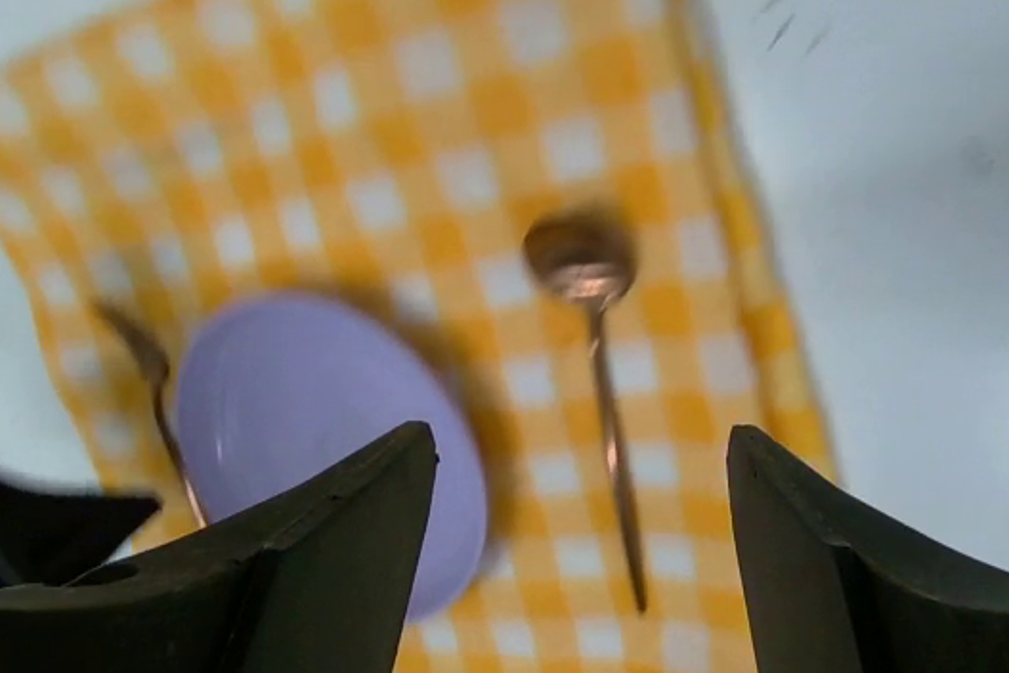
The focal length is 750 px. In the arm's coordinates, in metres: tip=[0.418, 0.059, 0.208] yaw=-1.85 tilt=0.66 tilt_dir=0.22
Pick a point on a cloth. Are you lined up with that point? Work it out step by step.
Cloth: pixel (364, 92)
Going straight down, the gripper lands at: (750, 268)
Error right in the picture: about -0.179 m
Error up in the picture: about 0.072 m
Picture right, in the arm's axes = (cos(yaw), sin(yaw)) = (cos(-1.85), sin(-1.85)) = (-0.276, -0.961)
Picture up, in the arm's axes = (-sin(yaw), cos(yaw)) = (0.961, -0.276)
Move = error right * picture right + error up * picture up = -0.179 * (-0.276, -0.961) + 0.072 * (0.961, -0.276) = (0.119, 0.152) m
Goal = tip + move = (0.418, 0.059) + (0.119, 0.152) = (0.537, 0.211) m
Distance to move = sqrt(0.119^2 + 0.152^2) = 0.193 m
Lined up (within 0.02 m)? 0.193 >= 0.02, so no
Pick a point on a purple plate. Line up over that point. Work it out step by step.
Purple plate: pixel (295, 379)
Going straight down, the gripper lands at: (750, 268)
Error right in the picture: about -0.248 m
Error up in the picture: about -0.079 m
Picture right, in the arm's axes = (cos(yaw), sin(yaw)) = (cos(-1.85), sin(-1.85)) = (-0.276, -0.961)
Picture up, in the arm's axes = (-sin(yaw), cos(yaw)) = (0.961, -0.276)
Move = error right * picture right + error up * picture up = -0.248 * (-0.276, -0.961) + (-0.079) * (0.961, -0.276) = (-0.007, 0.260) m
Goal = tip + move = (0.418, 0.059) + (-0.007, 0.260) = (0.411, 0.319) m
Distance to move = sqrt((-0.007)^2 + 0.260^2) = 0.260 m
Lined up to begin with (within 0.02 m)? 0.260 >= 0.02, so no
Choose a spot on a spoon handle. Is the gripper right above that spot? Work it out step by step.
Spoon handle: pixel (610, 417)
Going straight down, the gripper lands at: (750, 268)
Error right in the picture: about -0.063 m
Error up in the picture: about -0.077 m
Picture right, in the arm's axes = (cos(yaw), sin(yaw)) = (cos(-1.85), sin(-1.85)) = (-0.276, -0.961)
Picture up, in the arm's axes = (-sin(yaw), cos(yaw)) = (0.961, -0.276)
Move = error right * picture right + error up * picture up = -0.063 * (-0.276, -0.961) + (-0.077) * (0.961, -0.276) = (-0.057, 0.082) m
Goal = tip + move = (0.418, 0.059) + (-0.057, 0.082) = (0.361, 0.141) m
Distance to move = sqrt((-0.057)^2 + 0.082^2) = 0.100 m
Lined up (within 0.02 m)? 0.100 >= 0.02, so no
